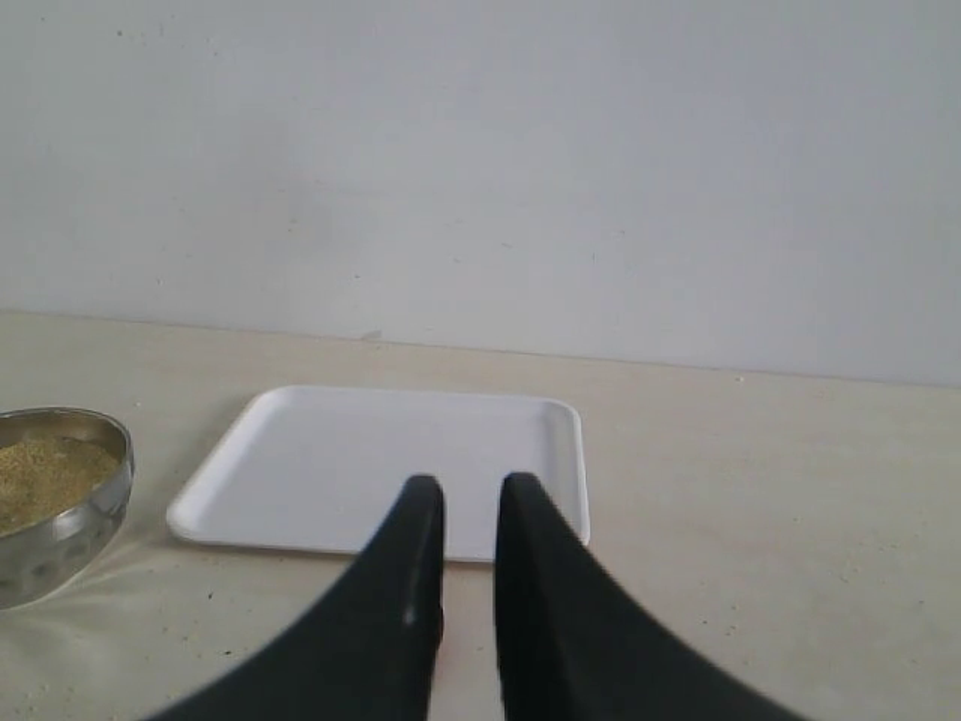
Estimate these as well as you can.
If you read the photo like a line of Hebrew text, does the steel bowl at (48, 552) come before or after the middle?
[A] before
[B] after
B
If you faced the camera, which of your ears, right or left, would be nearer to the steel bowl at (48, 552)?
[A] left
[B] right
B
